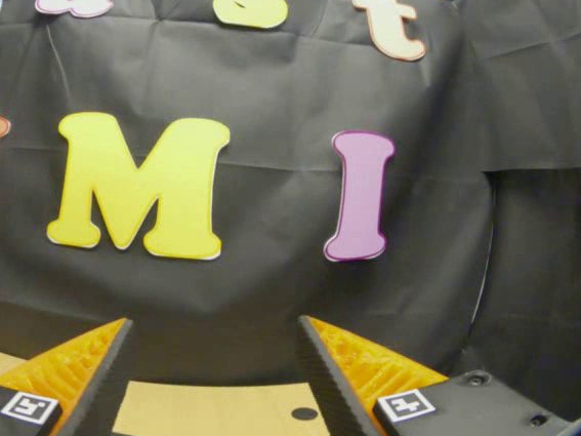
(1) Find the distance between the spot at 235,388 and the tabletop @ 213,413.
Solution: About 12.7 cm apart.
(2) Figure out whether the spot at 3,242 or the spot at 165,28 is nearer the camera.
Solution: That's the spot at 3,242.
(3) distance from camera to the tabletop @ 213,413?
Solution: The tabletop @ 213,413 sits about 55.8 cm away.
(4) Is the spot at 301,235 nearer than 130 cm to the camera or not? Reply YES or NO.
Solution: YES
